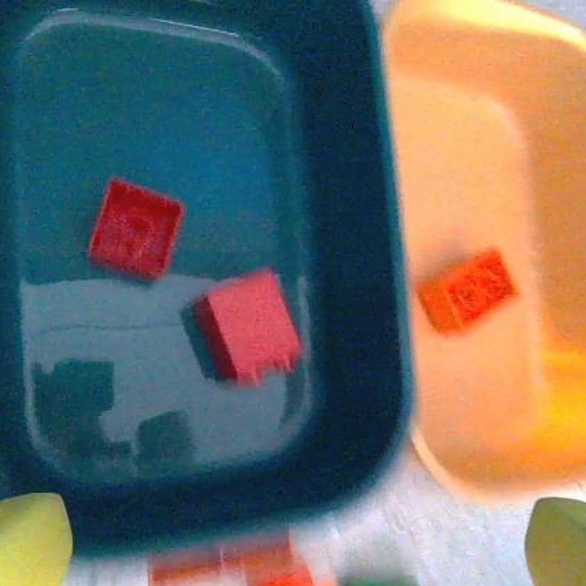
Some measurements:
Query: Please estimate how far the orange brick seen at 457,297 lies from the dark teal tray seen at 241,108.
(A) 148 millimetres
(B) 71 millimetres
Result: A
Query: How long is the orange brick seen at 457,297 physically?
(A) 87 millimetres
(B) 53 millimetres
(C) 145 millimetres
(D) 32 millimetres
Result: B
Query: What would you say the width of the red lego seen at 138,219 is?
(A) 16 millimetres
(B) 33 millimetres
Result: B
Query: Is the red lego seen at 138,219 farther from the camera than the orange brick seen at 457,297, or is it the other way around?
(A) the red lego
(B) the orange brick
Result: B
